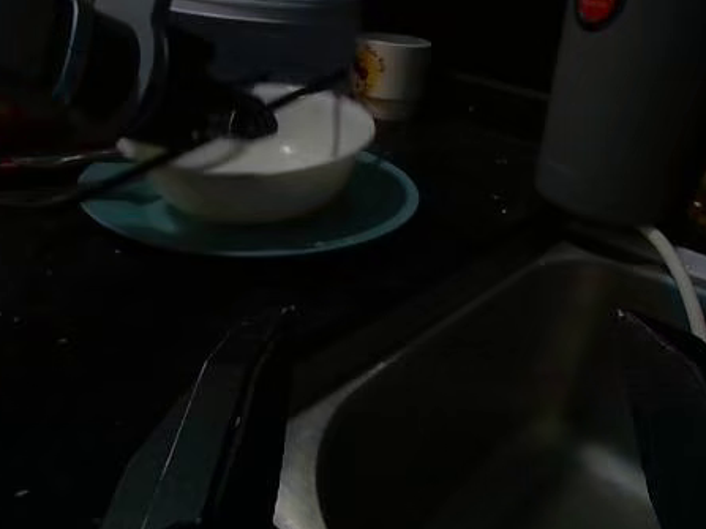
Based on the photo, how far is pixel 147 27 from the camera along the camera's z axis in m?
0.297

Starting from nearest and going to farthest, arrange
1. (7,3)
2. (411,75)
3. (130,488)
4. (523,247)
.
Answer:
1. (130,488)
2. (7,3)
3. (523,247)
4. (411,75)

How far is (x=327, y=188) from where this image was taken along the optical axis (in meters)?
0.380

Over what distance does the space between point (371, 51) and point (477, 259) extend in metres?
0.306

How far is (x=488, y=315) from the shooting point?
0.415m

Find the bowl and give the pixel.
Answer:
(256, 163)

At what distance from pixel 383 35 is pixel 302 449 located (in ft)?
1.649

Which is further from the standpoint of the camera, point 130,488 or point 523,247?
point 523,247

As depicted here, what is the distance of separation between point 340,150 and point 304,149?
29mm

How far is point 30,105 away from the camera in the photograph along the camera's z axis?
283 millimetres

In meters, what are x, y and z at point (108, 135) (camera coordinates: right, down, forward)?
(-0.117, -0.063, 0.312)

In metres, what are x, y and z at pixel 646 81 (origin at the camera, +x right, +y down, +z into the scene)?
(0.195, -0.121, 0.399)

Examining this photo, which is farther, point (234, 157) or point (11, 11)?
point (234, 157)

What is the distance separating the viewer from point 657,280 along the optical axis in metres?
0.448

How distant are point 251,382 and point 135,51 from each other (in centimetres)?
25.7

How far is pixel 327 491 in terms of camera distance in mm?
303

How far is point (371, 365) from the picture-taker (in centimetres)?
34.2

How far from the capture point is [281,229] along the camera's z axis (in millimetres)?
387
